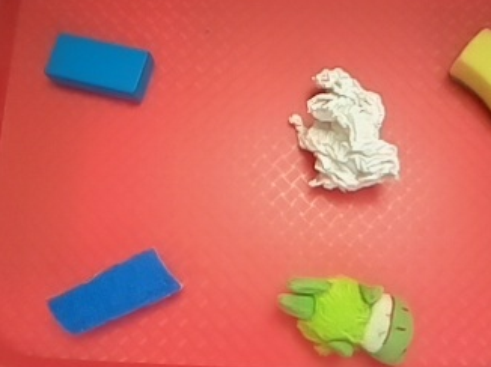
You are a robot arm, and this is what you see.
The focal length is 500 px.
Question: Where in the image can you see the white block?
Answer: I'd need a view that shows the white block, and this one doesn't.

Question: Does this frame include the green plush toy?
Answer: Yes

Question: From end to end, how long is the blue sponge at [115, 292] (cm)?
Answer: 6.9 centimeters

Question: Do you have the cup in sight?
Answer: No

Question: Where in the image can you see the crumpled white rag?
Answer: [348, 130]

Question: What does the blue block at [100, 65] measure across (cm)?
Answer: 3.2 centimeters

